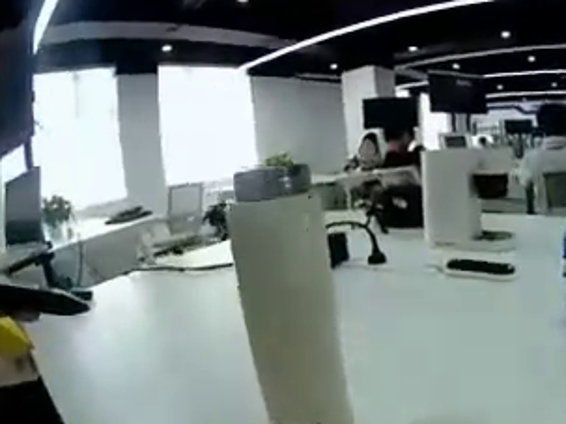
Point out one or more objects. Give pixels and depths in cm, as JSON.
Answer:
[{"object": "white table", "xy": [518, 380], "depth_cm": 28.8}]

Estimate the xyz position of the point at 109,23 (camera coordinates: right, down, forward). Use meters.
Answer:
(-2.122, -2.184, 3.863)

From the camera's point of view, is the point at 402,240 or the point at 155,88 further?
the point at 155,88

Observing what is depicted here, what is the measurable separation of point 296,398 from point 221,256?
80.6 cm

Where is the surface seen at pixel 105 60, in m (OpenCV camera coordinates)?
(-2.509, -2.077, 4.704)

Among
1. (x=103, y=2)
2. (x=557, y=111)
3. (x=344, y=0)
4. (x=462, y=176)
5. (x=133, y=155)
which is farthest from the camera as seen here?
(x=133, y=155)

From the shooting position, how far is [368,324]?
48.1 centimetres

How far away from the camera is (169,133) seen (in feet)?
17.61

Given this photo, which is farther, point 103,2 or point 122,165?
point 122,165

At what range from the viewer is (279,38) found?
522.1 centimetres

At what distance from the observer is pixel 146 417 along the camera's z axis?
1.128 feet

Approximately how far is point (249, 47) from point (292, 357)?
634.3cm

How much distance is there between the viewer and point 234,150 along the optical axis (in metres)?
6.07

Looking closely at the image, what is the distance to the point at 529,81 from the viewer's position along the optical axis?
5173 millimetres

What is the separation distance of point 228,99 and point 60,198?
3498mm

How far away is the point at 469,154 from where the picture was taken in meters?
0.74

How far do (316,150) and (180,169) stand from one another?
7.940 feet

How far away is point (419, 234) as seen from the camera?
0.97 meters
